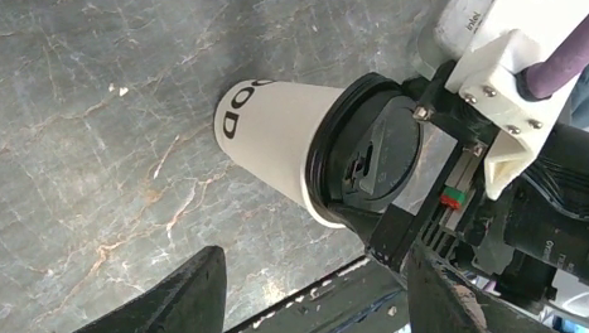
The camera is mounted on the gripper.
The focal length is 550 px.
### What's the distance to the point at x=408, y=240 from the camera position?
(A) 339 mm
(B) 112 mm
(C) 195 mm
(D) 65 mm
C

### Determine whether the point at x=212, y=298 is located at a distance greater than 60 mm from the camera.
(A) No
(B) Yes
B

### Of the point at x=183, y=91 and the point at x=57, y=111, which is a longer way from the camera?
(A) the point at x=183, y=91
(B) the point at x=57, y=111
A

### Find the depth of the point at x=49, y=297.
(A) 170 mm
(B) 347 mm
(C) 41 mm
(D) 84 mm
B

